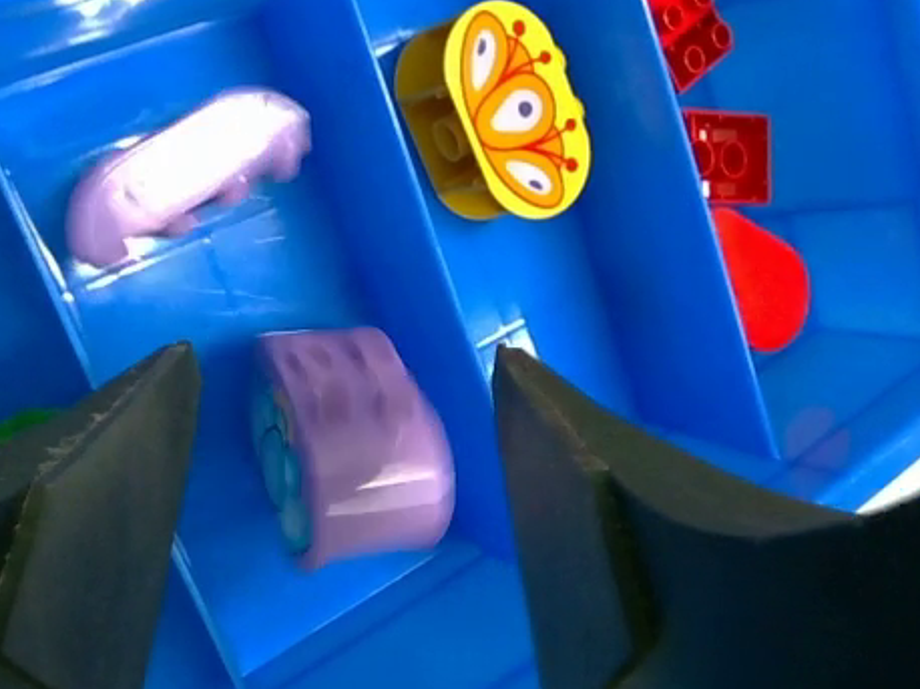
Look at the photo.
If the red lego at column 694, row 33 and the purple lego at column 246, row 133 were packed in a box in reverse order from how the photo shows them, which side would the red lego at column 694, row 33 be on, left or right?
left
A horizontal scan of the image sees the purple lego at column 246, row 133 before the red lego at column 694, row 33. At which edge, right or left, does the scan finish?
right
